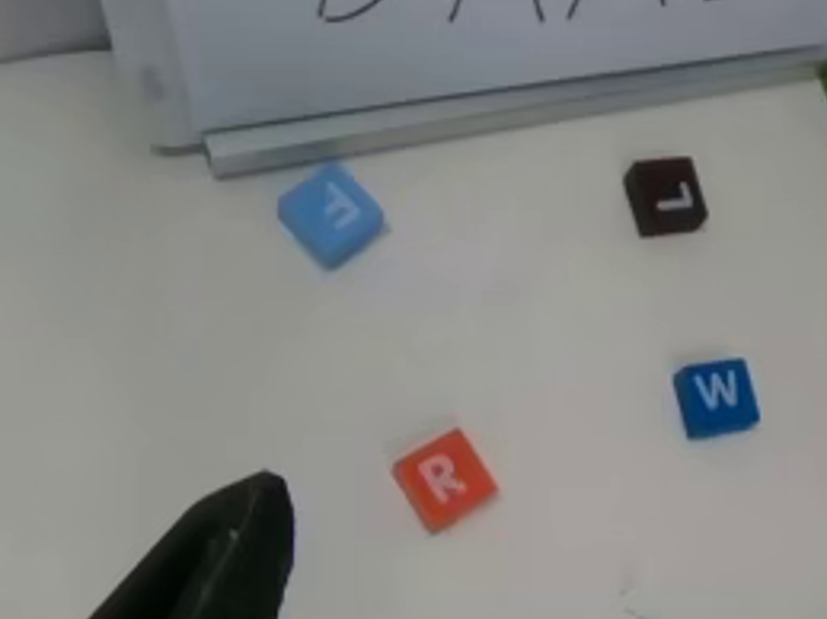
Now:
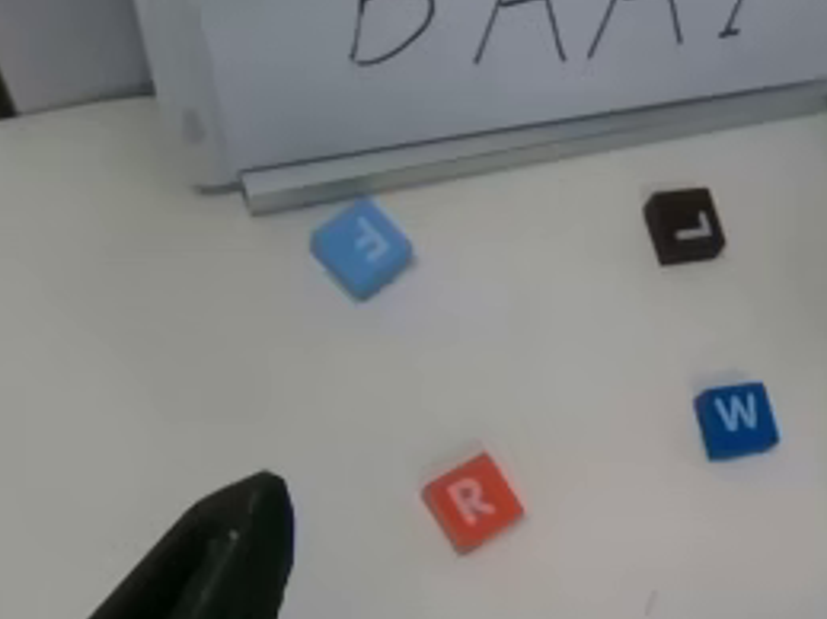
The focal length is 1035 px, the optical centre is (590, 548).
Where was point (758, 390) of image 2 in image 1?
[739, 368]
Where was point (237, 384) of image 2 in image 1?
[200, 355]
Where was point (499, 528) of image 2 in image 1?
[472, 506]
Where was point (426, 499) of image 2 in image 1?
[396, 476]
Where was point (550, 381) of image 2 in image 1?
[526, 355]
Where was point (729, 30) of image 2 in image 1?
out of view
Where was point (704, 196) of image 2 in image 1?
[685, 165]
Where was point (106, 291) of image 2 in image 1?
[61, 257]
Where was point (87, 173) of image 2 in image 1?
[41, 132]
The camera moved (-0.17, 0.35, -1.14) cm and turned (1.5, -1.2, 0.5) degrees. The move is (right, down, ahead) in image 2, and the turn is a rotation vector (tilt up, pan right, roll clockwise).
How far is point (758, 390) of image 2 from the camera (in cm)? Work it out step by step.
Same point in image 1: (739, 368)
Lens distortion: small
Without the rotation = (739, 368) rotated by (-1.5, 1.2, -0.5) degrees = (759, 394)
Disparity in y = 394 - 390 = 4 px, too small to triangulate
Depth by eye ≈ 46.1 cm
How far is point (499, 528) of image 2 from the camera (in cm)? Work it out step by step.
Same point in image 1: (472, 506)
Lens distortion: small
Without the rotation = (472, 506) rotated by (-1.5, 1.2, -0.5) degrees = (494, 534)
Disparity in y = 534 - 528 = 6 px, too small to triangulate
Depth by eye ≈ 41.4 cm
